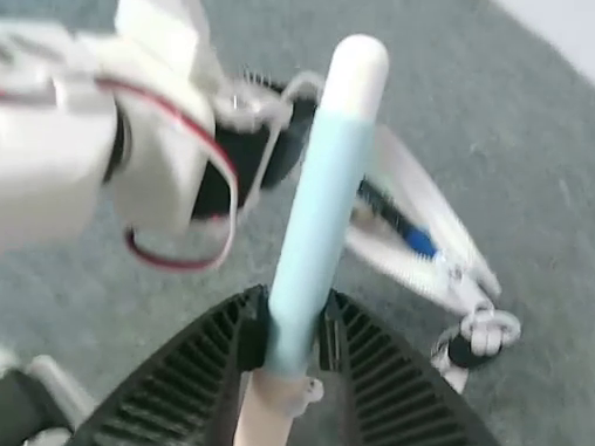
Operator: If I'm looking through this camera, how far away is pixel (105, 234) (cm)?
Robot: 41.6 cm.
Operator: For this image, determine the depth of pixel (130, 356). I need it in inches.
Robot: 14.6 in.
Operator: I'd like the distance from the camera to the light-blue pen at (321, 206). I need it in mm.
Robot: 122 mm.
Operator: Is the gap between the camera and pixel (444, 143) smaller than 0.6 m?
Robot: Yes.
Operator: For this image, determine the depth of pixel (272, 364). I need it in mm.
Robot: 134 mm.
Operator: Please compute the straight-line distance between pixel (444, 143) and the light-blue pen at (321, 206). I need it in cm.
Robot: 37.4 cm.
